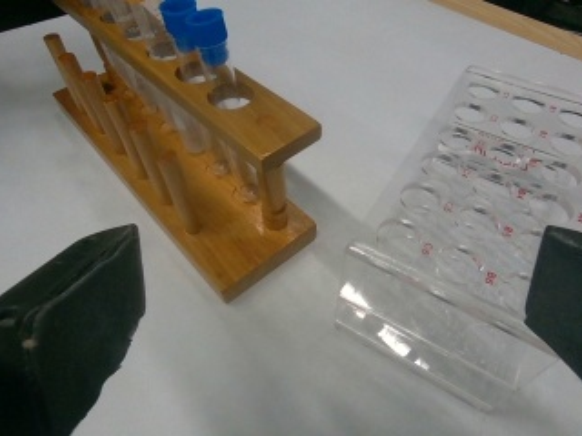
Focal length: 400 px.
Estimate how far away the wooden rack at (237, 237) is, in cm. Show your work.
Real size: about 17.5 cm
Edge pixels: (112, 24), (301, 247)
Apparent size = sqrt((301 - 112)^2 + (247 - 24)^2) = 292 px
Distance from the camera = focal length * real size / apparent size = 400 * 17.5 / 292 = 24.0 cm
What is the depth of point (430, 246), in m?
0.15
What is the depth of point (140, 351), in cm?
19.8
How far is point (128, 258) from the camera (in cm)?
7.9
